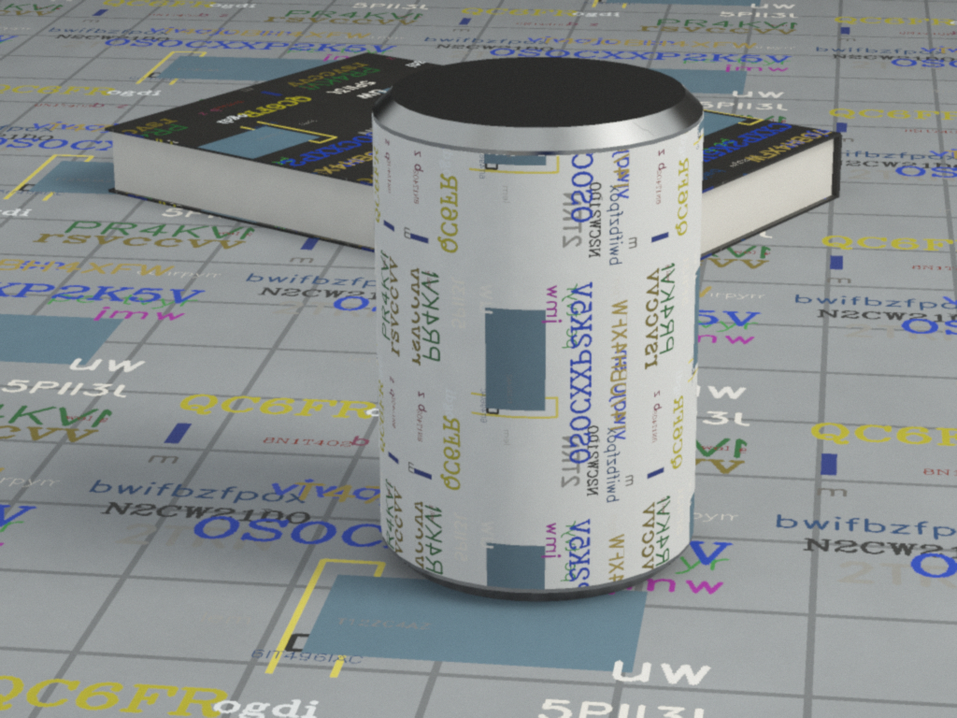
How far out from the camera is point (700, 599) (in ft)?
1.87

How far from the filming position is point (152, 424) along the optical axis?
2.211 ft

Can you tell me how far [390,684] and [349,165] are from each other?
1.075ft

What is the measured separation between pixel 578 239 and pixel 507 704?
9.9cm

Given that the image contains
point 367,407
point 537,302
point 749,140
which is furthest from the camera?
point 749,140

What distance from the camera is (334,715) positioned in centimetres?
51.9

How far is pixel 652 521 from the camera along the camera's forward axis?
1.867 feet

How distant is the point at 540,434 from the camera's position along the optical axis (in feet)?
1.81

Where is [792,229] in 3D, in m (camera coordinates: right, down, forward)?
(0.104, -0.043, 0.838)

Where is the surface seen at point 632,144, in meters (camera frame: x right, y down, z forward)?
(0.033, -0.045, 0.534)

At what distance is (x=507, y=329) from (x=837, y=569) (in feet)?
0.34

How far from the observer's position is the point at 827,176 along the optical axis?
868 millimetres

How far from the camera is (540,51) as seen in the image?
1087mm

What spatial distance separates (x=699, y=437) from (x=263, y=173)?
234mm

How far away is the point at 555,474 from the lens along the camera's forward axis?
554 millimetres

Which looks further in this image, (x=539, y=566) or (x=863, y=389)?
(x=863, y=389)

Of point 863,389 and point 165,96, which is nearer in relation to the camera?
point 863,389
